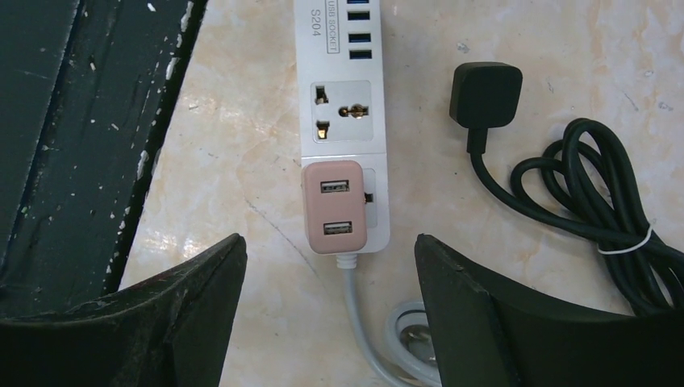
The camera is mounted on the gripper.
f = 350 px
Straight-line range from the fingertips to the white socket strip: 7cm.
